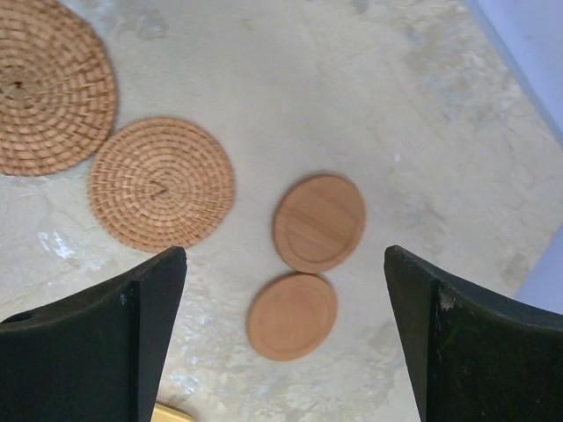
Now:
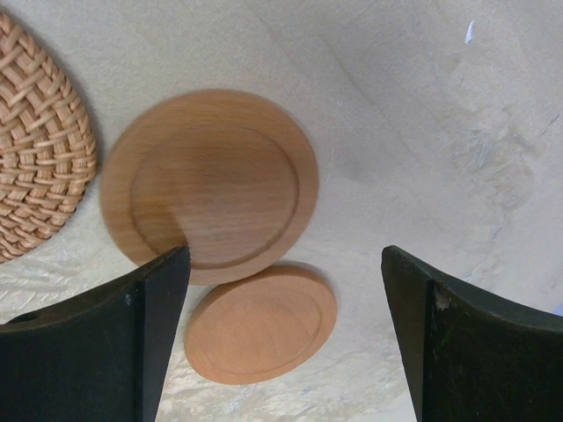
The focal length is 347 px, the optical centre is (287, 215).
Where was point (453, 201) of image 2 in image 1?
[400, 244]
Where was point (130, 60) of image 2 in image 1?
[255, 161]
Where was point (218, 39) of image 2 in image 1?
[290, 155]
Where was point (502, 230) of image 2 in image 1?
hidden
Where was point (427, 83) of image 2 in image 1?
[380, 178]
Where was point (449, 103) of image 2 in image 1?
[392, 189]
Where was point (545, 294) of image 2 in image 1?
hidden
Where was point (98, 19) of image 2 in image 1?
[247, 145]
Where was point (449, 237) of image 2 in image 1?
hidden
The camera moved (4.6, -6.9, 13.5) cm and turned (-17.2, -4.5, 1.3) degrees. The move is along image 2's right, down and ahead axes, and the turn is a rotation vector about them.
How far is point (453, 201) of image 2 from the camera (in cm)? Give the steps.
In image 1: (400, 244)
Lens distortion: small
Without the rotation = (400, 244) rotated by (17.2, 4.5, -1.3) degrees = (433, 135)
Parallax in y = 135 - 201 = -66 px
Pixels from centre = 135 - 215 = -80 px
Depth = (focal length · move down - pixels from centre · move ahead) / parallax = (347 · (-6.9) - (-80) · 13.5) / (-66) = (-2394.3 - (-1080)) / (-66) = -1314.3 / (-66) = 19.9 cm
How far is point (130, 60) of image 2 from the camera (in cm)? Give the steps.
In image 1: (255, 161)
Lens distortion: small
Without the rotation = (255, 161) rotated by (17.2, 4.5, -1.3) degrees = (278, 46)
Parallax in x = 278 - 130 = 148 px
Pixels from centre = 278 - 287 = -9 px
Depth = (focal length · move right - pixels from centre · move ahead) / parallax = (347 · 4.6 - (-9) · 13.5) / 148 = (1596.2 - (-121.5)) / 148 = 1717.7 / 148 = 11.6 cm
